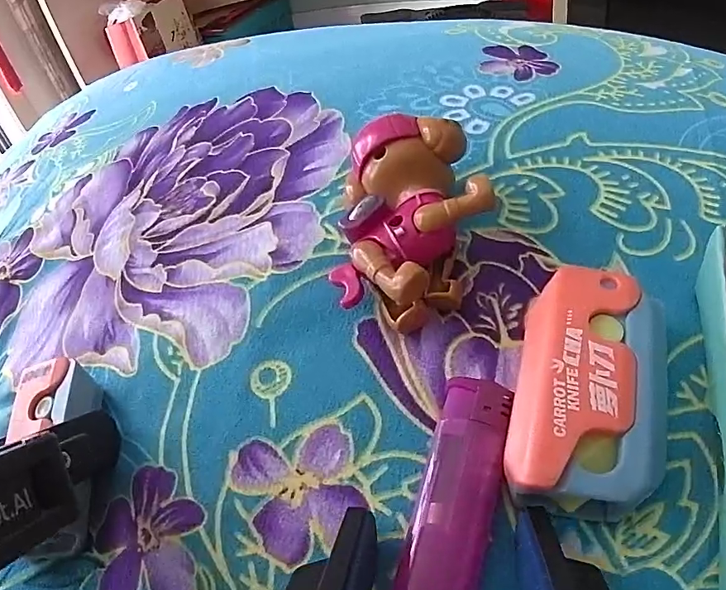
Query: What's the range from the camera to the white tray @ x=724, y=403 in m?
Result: 0.097 m
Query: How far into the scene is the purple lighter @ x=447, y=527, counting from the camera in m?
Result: 0.110 m
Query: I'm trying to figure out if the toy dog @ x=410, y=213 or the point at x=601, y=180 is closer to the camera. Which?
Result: the toy dog @ x=410, y=213
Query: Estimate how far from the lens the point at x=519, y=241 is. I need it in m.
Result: 0.175 m
